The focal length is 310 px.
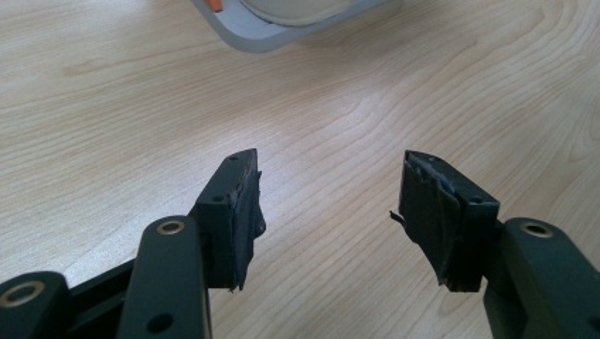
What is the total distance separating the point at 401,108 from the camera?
22.2 centimetres

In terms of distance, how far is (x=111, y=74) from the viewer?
0.564 feet

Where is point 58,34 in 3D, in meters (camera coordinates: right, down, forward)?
(-0.137, -0.077, 0.173)

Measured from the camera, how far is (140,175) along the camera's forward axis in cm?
15.5

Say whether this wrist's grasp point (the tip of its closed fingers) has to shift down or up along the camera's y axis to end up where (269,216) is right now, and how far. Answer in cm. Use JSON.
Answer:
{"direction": "down", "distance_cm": 2.3}

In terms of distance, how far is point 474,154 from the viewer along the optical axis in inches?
8.81

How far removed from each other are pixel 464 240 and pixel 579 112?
12.15 inches

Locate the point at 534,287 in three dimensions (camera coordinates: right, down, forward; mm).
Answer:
(42, 21, 54)

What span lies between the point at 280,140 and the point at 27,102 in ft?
0.43

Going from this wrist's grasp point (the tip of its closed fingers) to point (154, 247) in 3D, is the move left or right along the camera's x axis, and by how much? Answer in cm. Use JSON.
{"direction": "left", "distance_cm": 4.0}

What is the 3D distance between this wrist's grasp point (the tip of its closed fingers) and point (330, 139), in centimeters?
8.6

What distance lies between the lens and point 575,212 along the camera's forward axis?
229mm

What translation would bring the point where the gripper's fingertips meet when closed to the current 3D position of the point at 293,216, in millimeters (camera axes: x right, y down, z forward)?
(-13, 24, 56)

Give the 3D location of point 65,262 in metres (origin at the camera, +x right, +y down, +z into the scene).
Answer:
(-0.102, 0.040, 0.132)

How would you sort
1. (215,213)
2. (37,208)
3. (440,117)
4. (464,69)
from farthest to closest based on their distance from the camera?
(464,69), (440,117), (37,208), (215,213)

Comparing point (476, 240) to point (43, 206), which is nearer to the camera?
point (476, 240)

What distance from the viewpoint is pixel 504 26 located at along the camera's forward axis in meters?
0.30

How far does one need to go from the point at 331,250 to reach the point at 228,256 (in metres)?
0.10

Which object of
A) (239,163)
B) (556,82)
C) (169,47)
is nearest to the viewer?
(239,163)

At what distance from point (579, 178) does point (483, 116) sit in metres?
0.09

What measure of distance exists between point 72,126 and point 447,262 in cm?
17.8

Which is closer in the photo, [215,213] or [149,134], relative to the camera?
[215,213]

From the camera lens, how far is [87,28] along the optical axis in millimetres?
179

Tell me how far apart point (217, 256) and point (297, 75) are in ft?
0.52

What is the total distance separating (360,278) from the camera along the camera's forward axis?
0.16 metres

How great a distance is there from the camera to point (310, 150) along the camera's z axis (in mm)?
187
